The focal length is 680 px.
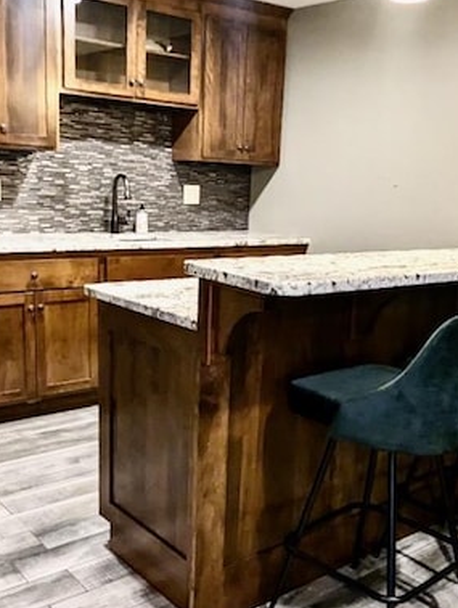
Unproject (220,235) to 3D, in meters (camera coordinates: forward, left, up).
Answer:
(4.59, 0.05, 0.45)

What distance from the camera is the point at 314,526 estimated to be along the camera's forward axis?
2098 millimetres

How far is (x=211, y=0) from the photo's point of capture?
14.0 ft

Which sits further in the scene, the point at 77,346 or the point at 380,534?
the point at 77,346

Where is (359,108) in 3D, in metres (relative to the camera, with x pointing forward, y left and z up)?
(4.24, -0.81, 1.20)

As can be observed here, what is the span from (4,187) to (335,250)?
6.80ft

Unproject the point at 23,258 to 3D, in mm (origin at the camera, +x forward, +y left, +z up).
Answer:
(3518, 1041, 227)

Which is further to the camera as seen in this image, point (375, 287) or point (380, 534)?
point (380, 534)

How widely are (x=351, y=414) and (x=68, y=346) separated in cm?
233

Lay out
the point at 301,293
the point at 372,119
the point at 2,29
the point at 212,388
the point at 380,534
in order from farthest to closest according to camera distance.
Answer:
the point at 372,119 → the point at 2,29 → the point at 380,534 → the point at 212,388 → the point at 301,293

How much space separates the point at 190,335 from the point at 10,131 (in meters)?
2.28

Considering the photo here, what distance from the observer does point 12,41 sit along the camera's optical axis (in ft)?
11.8

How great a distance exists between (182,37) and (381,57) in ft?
3.97

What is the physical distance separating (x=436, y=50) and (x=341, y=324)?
2355mm

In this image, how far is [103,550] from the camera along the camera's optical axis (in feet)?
7.96

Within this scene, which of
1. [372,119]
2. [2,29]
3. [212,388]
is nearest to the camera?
[212,388]

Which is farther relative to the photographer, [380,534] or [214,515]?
[380,534]

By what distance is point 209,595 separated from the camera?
198cm

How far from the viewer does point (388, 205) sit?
13.6 feet

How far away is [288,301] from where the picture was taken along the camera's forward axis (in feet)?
6.40

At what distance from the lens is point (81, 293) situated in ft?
12.3

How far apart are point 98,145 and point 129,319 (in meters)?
2.45

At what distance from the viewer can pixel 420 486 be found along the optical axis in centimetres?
254
